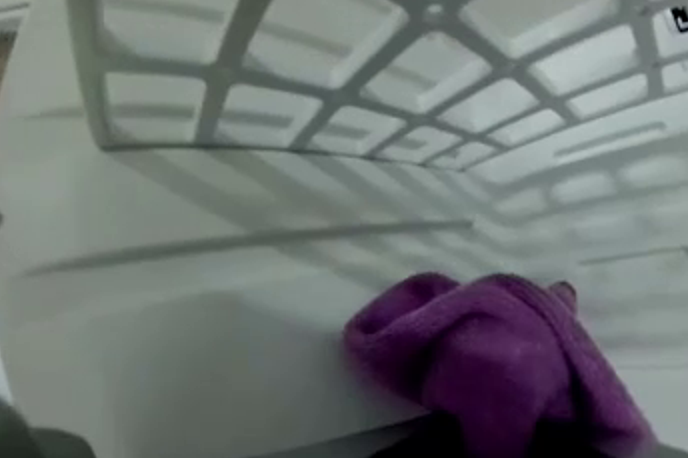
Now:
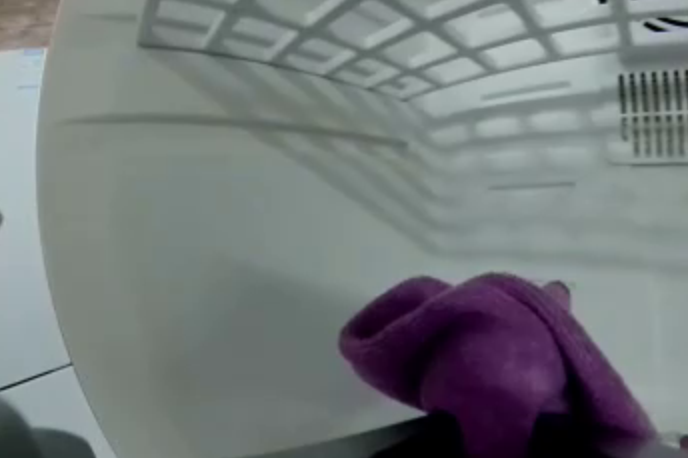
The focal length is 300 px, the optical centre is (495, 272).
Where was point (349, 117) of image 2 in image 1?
[401, 203]
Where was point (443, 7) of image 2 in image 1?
[530, 40]
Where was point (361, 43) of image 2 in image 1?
[412, 105]
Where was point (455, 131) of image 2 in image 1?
[527, 198]
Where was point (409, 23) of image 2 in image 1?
[483, 68]
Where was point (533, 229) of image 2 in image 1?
[642, 307]
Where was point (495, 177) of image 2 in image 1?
[585, 249]
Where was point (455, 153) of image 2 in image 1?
[530, 225]
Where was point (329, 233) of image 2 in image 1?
hidden
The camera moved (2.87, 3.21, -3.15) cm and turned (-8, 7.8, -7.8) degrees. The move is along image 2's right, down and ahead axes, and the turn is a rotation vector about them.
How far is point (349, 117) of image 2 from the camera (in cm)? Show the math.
In image 1: (401, 203)
Lens distortion: too large to triangulate
Depth by eye: about 14.5 cm
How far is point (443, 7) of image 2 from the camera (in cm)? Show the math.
In image 1: (530, 40)
Lens distortion: too large to triangulate
Depth by eye: about 8.9 cm
